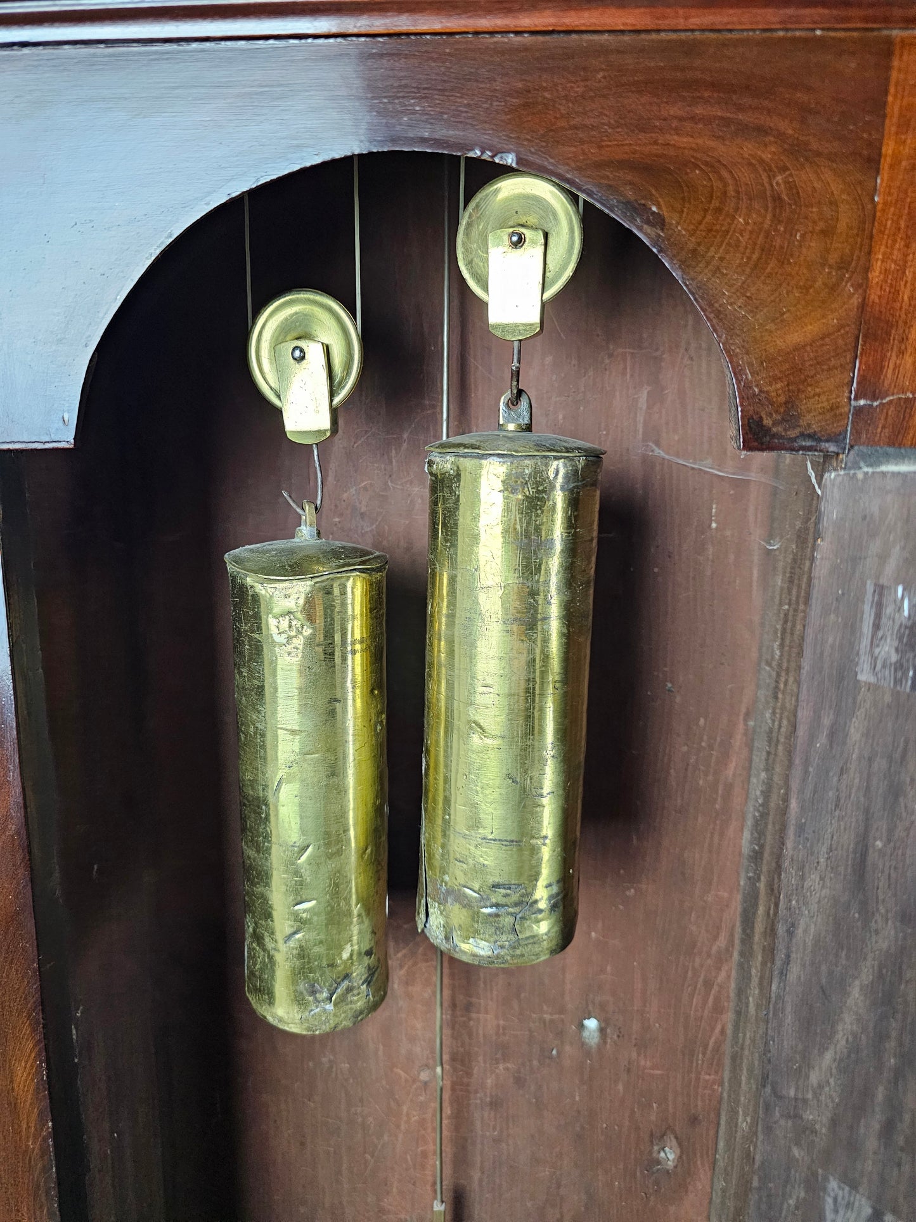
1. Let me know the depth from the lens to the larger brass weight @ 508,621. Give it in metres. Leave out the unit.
0.441
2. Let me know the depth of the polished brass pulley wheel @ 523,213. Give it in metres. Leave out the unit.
0.449
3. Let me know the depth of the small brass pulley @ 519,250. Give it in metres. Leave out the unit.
0.437
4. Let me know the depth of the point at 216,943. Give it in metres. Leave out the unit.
0.603
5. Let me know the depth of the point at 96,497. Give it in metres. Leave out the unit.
0.507
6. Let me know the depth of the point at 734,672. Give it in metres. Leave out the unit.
0.532
